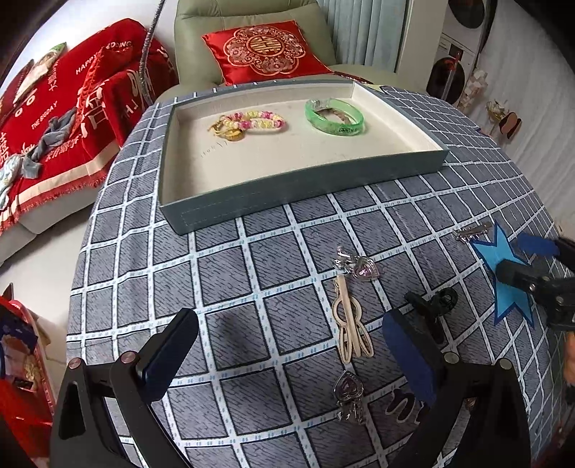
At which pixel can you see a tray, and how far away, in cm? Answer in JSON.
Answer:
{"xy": [288, 187], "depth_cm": 15.9}

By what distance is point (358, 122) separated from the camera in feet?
0.74

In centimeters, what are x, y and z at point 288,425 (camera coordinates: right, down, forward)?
(-0.1, 10.1, 9.6)

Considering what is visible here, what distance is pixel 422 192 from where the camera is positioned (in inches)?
7.63

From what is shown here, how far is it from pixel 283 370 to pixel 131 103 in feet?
2.77

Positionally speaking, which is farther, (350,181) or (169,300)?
(350,181)

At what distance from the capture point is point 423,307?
122mm

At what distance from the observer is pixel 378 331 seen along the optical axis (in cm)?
12.5

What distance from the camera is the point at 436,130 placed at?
28.3 cm

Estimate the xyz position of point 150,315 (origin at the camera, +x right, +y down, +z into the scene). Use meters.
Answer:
(-0.098, 0.048, 0.127)

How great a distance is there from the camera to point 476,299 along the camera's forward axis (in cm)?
13.4

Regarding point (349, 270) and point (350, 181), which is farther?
point (350, 181)

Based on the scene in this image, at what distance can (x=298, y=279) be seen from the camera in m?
0.14

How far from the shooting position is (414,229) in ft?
0.55

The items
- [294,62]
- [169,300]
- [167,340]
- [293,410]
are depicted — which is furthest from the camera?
[294,62]

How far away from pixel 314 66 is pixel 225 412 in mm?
958

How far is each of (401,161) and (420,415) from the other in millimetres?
207

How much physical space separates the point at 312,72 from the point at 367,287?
84.2cm
